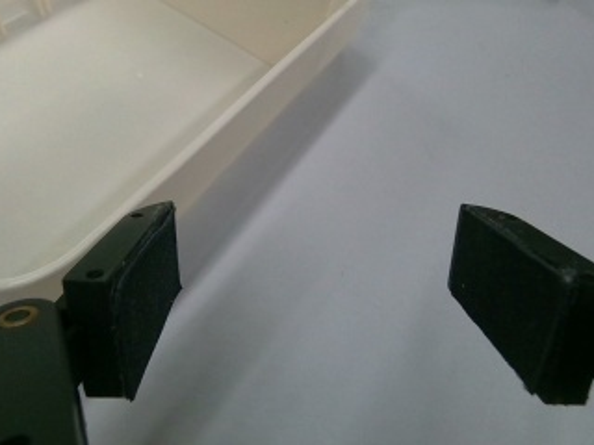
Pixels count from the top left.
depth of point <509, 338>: 8.4 cm.
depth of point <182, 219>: 15.9 cm.
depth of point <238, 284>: 15.1 cm.
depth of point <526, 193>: 20.9 cm.
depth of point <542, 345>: 7.5 cm.
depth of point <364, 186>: 18.8 cm.
